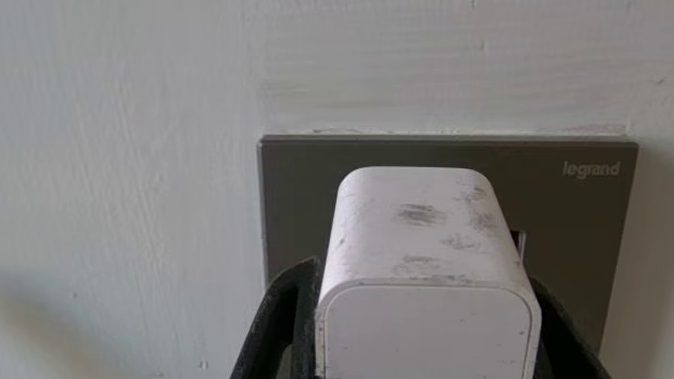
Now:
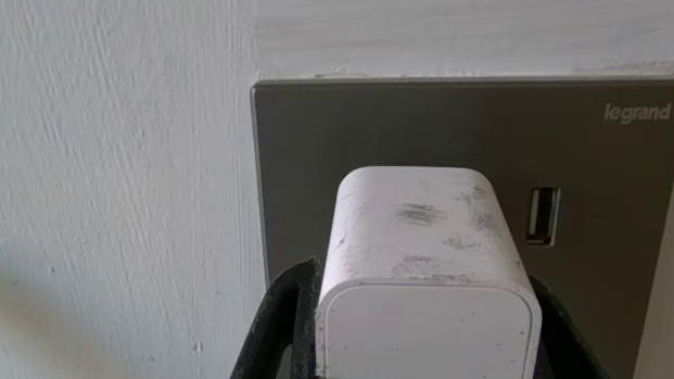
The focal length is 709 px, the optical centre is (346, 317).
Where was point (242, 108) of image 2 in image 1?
[249, 158]
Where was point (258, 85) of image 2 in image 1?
[264, 139]
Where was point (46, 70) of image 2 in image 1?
[76, 121]
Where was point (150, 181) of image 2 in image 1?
[165, 219]
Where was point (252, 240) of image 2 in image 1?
[255, 271]
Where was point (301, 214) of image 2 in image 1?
[299, 251]
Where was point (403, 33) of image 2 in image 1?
[390, 97]
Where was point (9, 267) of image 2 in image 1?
[35, 292]
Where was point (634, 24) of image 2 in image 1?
[589, 93]
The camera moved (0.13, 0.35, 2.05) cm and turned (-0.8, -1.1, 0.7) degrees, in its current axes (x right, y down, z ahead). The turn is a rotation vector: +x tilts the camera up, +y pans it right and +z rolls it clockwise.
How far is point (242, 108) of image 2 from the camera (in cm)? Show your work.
Match in image 1: (249, 158)
Lens distortion: small
Without the rotation = (249, 158) rotated by (0.8, 1.1, -0.7) degrees = (261, 149)
Disparity in y = 149 − 108 = 41 px
Pixels from centre = 149 − 317 = -168 px
Depth = (focal length × move down − pixels from centre × move ahead) ÷ disparity = (709 × 0.35 − (-168) × 2.05) ÷ 41 = (248.15 − (-344.4)) ÷ 41 = 592.55 ÷ 41 = 14.5 cm
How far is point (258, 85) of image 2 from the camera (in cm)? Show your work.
Match in image 1: (264, 139)
Lens distortion: small
Without the rotation = (264, 139) rotated by (0.8, 1.1, -0.7) degrees = (275, 130)
Disparity in y = 130 − 85 = 45 px
Pixels from centre = 130 − 317 = -187 px
Depth = (focal length × move down − pixels from centre × move ahead) ÷ disparity = (709 × 0.35 − (-187) × 2.05) ÷ 45 = (248.15 − (-383.35)) ÷ 45 = 631.5 ÷ 45 = 14.0 cm
